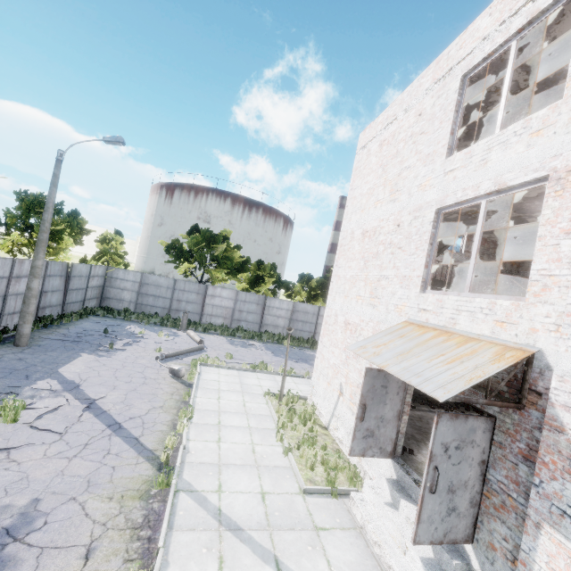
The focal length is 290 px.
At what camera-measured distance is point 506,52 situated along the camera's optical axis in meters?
6.51

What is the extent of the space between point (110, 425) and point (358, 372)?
25.0ft

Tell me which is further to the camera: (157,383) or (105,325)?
(105,325)

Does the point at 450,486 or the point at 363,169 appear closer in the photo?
the point at 450,486

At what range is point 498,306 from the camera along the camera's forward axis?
522 cm

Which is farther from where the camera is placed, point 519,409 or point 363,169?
point 363,169

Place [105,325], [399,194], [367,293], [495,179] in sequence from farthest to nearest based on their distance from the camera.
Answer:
[105,325], [367,293], [399,194], [495,179]

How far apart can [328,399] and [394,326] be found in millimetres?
5163

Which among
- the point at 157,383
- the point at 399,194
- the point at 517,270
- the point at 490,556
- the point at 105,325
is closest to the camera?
the point at 490,556

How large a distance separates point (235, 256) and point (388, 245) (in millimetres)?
24943

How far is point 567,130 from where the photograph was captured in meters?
4.66

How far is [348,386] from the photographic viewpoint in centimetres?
980

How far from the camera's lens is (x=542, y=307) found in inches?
178

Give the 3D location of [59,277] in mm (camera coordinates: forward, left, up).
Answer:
(18266, 14470, 485)

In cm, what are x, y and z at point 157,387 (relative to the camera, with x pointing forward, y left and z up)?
(1133, 508, -405)

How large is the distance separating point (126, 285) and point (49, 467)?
21852 mm

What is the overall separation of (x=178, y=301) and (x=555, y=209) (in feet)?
86.8

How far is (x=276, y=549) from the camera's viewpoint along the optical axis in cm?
538

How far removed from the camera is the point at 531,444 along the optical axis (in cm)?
430

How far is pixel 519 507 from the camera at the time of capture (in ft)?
14.1

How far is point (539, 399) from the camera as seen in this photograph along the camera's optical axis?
4.32m

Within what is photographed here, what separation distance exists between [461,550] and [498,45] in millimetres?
10277

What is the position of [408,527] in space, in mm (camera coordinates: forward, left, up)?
(5754, -2472, -4882)
